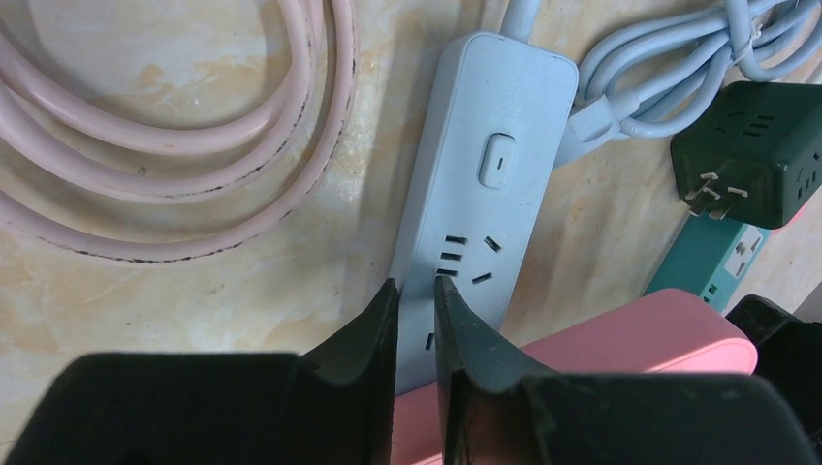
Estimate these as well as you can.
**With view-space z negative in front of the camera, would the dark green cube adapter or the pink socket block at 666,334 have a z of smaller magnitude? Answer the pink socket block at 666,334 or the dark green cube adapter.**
the pink socket block

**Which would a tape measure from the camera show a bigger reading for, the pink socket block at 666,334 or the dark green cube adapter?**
the dark green cube adapter

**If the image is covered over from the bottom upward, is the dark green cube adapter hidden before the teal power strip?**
no

